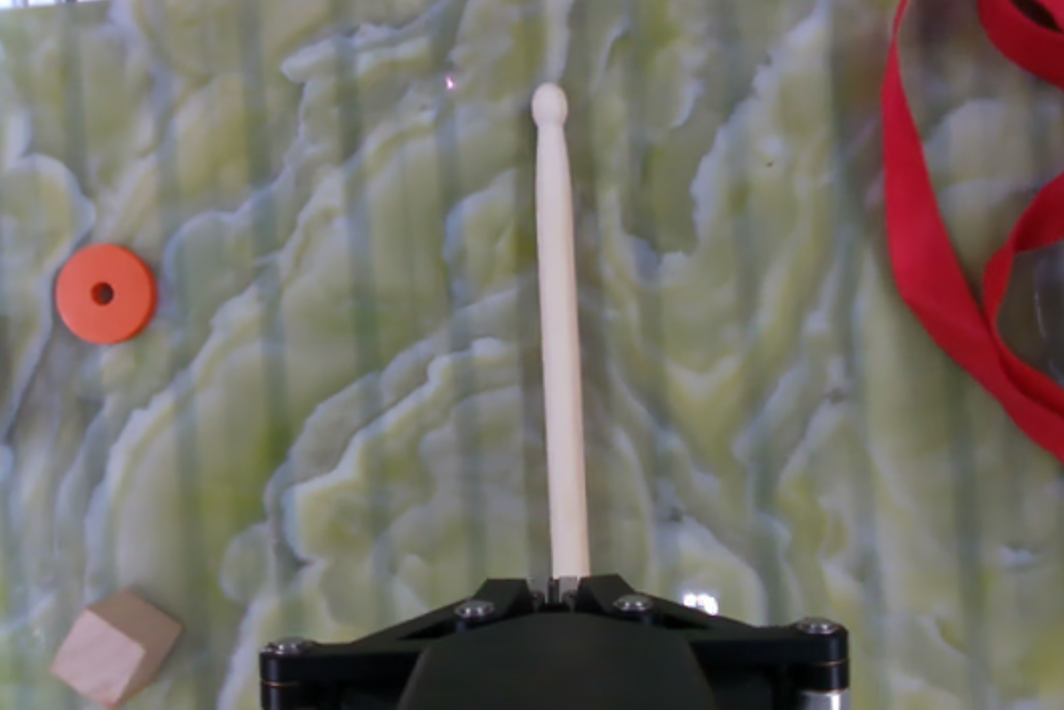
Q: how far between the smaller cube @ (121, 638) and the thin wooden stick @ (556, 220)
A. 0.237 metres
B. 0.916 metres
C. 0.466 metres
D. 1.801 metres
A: A. 0.237 metres
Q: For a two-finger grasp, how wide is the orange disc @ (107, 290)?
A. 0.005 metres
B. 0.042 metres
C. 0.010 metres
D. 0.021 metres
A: B. 0.042 metres
